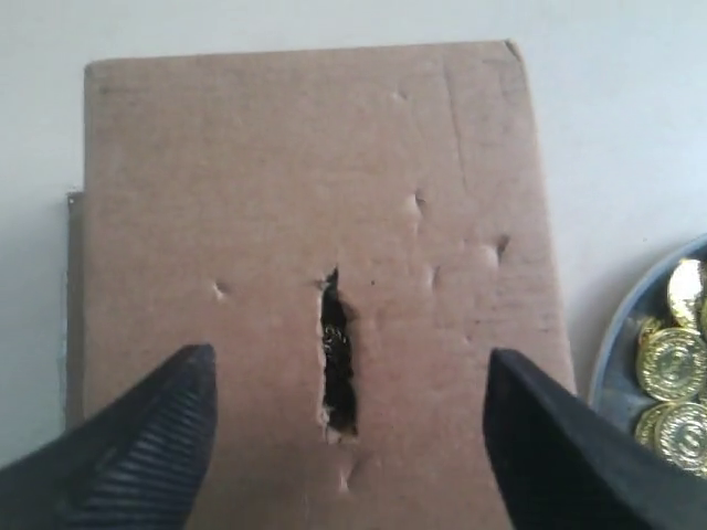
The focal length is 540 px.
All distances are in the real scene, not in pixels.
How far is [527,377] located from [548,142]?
8.13 inches

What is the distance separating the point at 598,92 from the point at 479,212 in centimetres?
17.2

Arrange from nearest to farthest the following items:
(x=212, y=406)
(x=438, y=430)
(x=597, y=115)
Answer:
(x=212, y=406), (x=438, y=430), (x=597, y=115)

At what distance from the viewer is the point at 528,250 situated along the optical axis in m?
0.158

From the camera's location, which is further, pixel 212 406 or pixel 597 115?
pixel 597 115

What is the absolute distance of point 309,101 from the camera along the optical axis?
163mm

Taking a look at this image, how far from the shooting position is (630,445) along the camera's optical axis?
0.082 metres

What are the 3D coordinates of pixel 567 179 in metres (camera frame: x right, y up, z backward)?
(0.110, 0.031, -0.278)

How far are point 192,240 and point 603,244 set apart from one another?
0.679ft

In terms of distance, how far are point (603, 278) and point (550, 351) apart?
0.134 meters

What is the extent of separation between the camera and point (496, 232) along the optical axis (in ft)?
0.522

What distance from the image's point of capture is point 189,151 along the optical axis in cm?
15.8

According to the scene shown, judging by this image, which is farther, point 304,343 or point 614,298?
point 614,298

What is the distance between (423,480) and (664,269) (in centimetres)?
17.5

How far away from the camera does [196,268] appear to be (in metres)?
0.153

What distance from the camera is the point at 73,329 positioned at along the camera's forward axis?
0.251 m

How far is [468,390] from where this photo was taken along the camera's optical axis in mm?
151

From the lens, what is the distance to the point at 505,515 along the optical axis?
0.480 feet

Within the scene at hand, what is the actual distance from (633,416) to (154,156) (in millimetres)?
235

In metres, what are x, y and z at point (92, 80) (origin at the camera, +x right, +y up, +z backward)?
(-0.076, 0.047, -0.162)

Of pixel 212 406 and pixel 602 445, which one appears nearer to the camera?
pixel 602 445

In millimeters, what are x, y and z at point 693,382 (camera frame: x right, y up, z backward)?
(158, -66, -255)

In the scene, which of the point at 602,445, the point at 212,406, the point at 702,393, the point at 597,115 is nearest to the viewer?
the point at 602,445
